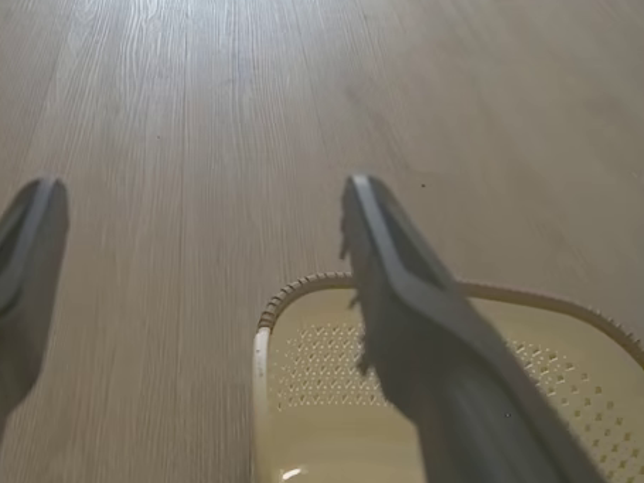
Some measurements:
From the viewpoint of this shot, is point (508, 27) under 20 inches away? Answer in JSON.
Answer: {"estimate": false}
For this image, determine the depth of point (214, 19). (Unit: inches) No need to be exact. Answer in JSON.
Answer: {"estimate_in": 42}
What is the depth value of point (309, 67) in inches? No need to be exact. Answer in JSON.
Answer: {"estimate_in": 41}
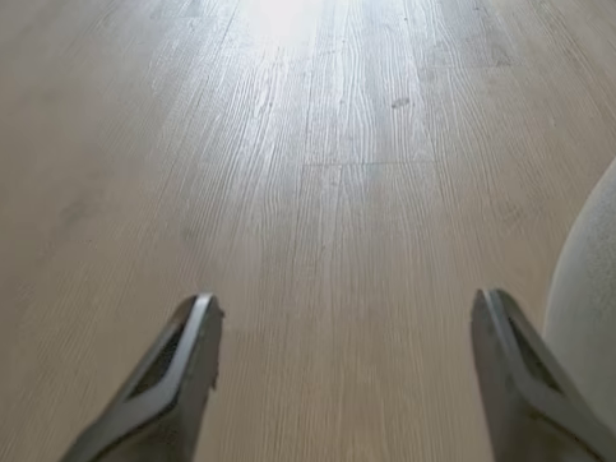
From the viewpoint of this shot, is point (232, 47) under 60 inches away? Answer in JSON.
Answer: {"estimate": true}
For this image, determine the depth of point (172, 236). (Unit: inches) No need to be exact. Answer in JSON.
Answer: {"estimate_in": 30}
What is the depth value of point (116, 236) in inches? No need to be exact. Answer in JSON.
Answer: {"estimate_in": 31}
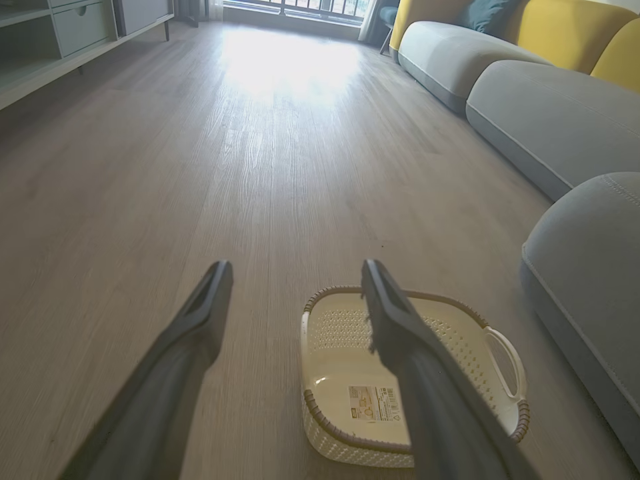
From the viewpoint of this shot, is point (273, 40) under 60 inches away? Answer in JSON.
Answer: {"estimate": false}
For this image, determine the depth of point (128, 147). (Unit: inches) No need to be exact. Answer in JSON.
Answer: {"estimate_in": 41}
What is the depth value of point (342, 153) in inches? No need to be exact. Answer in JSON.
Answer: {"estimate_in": 50}
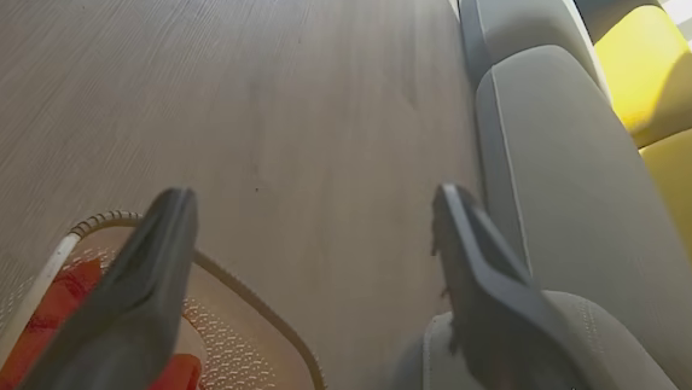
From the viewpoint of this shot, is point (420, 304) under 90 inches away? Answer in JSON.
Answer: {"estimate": true}
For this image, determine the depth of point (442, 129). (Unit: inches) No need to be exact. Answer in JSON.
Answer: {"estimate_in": 62}
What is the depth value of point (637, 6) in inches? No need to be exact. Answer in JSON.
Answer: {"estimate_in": 95}
